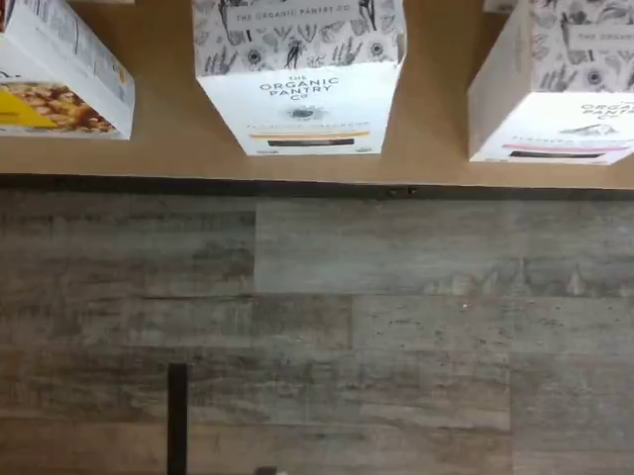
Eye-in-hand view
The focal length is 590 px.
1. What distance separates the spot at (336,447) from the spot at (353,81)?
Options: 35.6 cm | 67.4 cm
35.6 cm
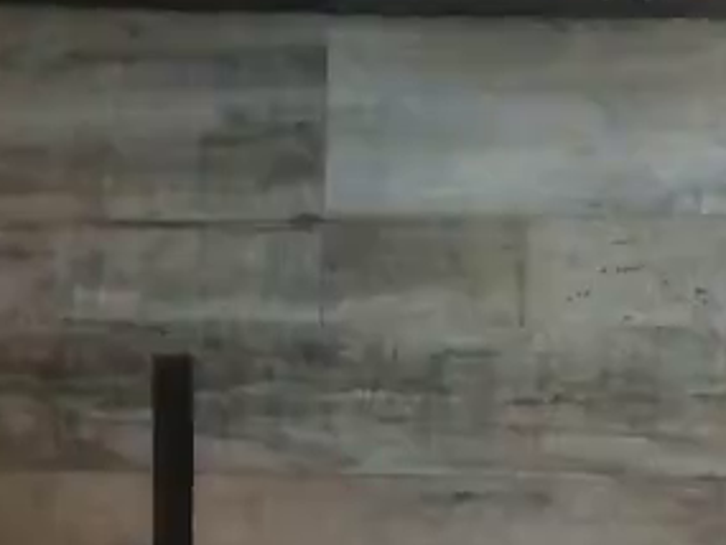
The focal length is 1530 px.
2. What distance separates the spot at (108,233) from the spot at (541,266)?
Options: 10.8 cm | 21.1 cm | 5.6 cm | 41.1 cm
21.1 cm
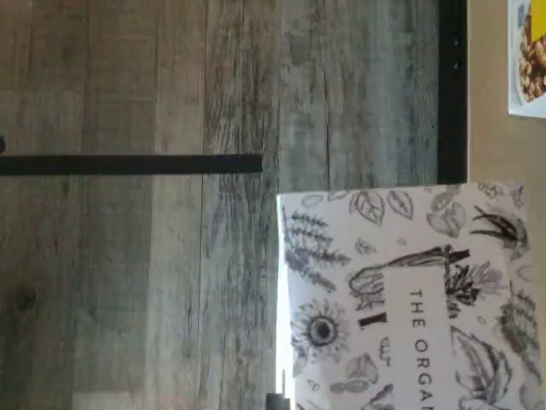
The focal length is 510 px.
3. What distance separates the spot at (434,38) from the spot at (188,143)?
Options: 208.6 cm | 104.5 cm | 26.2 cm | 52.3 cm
26.2 cm
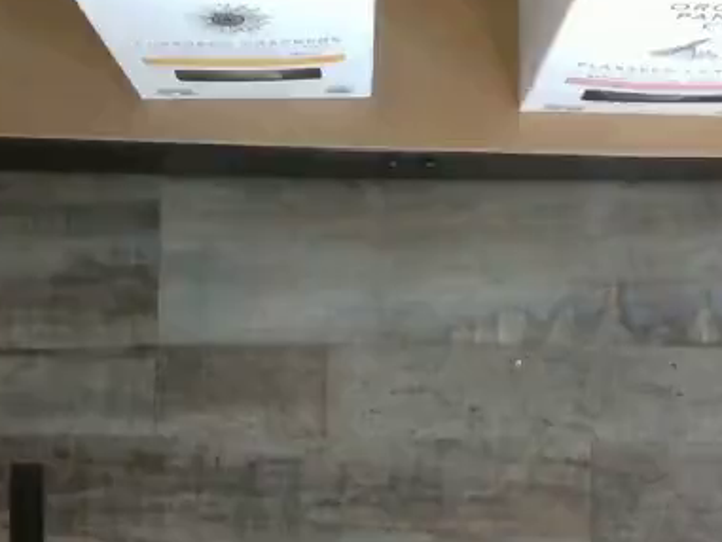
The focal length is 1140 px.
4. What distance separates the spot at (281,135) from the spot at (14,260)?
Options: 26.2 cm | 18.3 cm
18.3 cm
